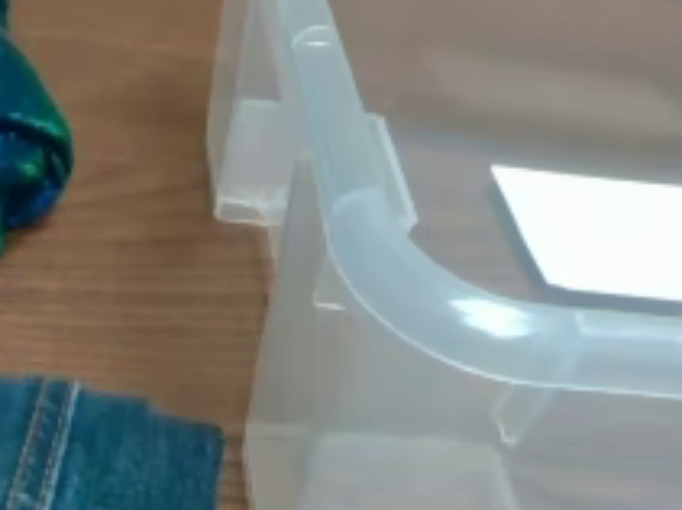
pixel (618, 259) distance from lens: 427 mm
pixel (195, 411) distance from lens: 313 mm
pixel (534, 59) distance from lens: 447 mm
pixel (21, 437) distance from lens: 274 mm
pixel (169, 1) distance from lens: 503 mm
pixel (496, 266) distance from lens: 405 mm
